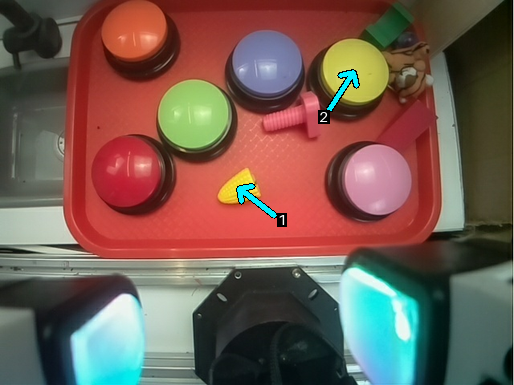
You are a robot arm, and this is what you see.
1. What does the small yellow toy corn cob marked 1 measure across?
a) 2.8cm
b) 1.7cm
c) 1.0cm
a
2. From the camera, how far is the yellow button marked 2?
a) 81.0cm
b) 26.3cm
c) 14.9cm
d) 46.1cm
b
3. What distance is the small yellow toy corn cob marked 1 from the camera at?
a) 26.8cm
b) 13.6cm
a
